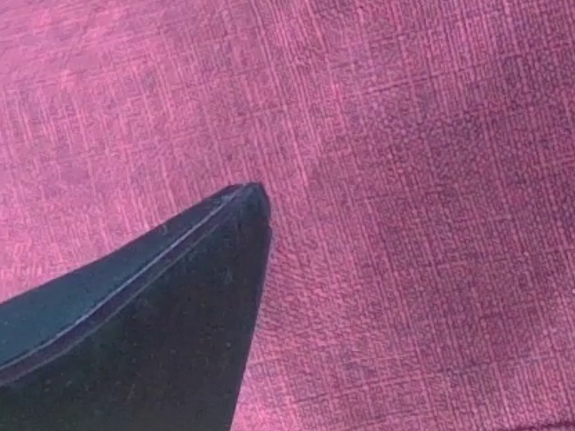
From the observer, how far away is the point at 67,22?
188 millimetres

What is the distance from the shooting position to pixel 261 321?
0.18 meters

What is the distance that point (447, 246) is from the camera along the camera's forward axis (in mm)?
163

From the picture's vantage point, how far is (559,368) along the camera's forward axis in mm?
161

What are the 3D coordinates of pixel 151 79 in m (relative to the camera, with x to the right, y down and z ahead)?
(-0.026, -0.027, 0.182)

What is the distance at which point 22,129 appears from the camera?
0.20 meters

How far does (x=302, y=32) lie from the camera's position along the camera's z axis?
163 mm

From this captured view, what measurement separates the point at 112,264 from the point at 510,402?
0.09m

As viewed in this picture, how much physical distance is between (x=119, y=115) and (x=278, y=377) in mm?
61

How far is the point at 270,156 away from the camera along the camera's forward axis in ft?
0.57

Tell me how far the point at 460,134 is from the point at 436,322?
0.04 metres

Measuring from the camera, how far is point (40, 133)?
0.646 feet

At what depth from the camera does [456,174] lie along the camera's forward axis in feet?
0.52

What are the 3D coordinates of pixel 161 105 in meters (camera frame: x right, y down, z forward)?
(-0.024, -0.022, 0.182)

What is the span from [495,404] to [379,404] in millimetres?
23

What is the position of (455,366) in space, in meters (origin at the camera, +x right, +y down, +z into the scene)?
(0.032, 0.028, 0.170)
